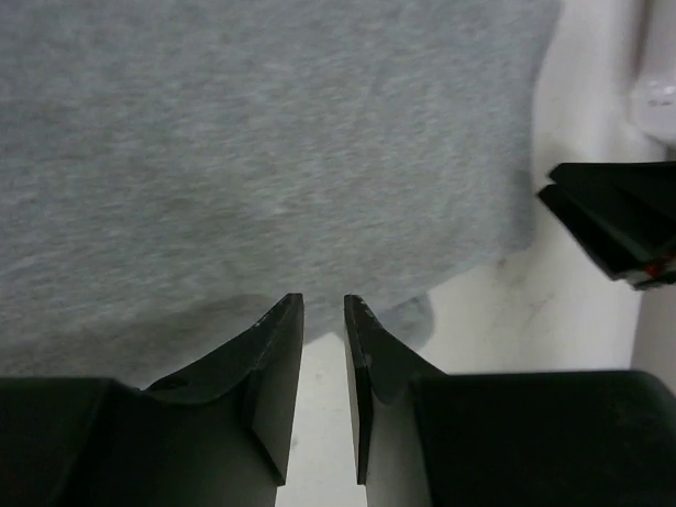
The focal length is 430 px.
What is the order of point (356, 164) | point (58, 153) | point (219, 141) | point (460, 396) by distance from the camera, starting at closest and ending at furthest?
point (460, 396)
point (58, 153)
point (219, 141)
point (356, 164)

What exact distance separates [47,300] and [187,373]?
0.08 metres

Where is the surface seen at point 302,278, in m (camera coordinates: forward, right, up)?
(0.197, -0.016, -0.012)

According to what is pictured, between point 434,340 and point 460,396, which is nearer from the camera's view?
point 460,396

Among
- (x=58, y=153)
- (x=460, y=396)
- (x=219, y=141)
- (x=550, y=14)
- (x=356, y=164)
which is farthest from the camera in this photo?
(x=550, y=14)

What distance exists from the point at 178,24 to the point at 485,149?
8.01 inches

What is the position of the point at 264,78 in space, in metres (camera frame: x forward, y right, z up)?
(0.173, -0.030, 0.071)

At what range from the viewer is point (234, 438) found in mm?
71

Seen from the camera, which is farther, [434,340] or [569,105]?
[569,105]

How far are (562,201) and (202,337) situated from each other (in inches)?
10.88

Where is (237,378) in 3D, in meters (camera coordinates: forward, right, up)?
(0.077, -0.018, -0.023)

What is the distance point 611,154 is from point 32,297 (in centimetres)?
49.0

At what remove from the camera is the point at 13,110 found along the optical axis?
0.403ft

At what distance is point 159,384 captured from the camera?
0.07m

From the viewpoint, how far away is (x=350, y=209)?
21.2cm

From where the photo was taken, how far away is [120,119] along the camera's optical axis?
0.14 meters

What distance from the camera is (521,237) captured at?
0.33m

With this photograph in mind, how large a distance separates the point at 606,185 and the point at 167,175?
0.26 m

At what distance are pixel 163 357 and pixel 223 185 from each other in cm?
6.9

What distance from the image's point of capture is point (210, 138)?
162 mm

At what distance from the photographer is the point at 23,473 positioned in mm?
30

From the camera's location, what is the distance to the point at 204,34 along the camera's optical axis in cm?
15.5

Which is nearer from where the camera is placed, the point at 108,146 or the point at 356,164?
the point at 108,146
